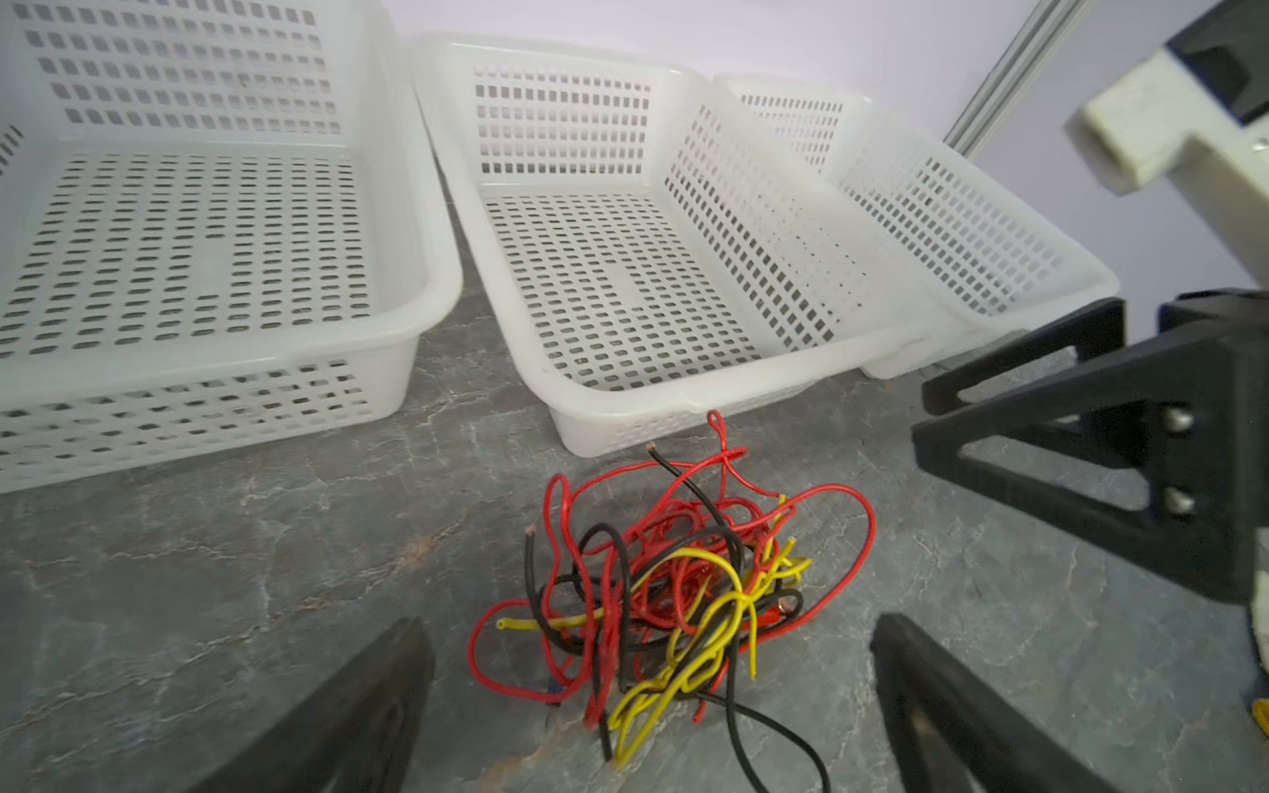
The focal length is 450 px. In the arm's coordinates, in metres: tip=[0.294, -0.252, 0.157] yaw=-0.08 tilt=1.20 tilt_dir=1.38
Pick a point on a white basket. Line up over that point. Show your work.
White basket: pixel (231, 273)
Spot straight below the gripper: (557, 734)
Error right in the picture ~ -0.235 m
Error up in the picture ~ 0.221 m
Picture right, in the arm's axes = (cos(yaw), sin(yaw)) = (cos(-0.08), sin(-0.08)) = (0.997, -0.080)
Picture up, in the arm's axes = (-sin(yaw), cos(yaw)) = (0.080, 0.997)
Move = error right * picture right + error up * picture up = -0.235 * (0.997, -0.080) + 0.221 * (0.080, 0.997) = (-0.217, 0.239) m
Goal = tip + move = (0.294, -0.252) + (-0.217, 0.239) = (0.077, -0.013) m
Distance to move = sqrt((-0.217)**2 + 0.239**2) = 0.323 m
Lined up already (within 0.02 m)? 0.323 >= 0.02, so no
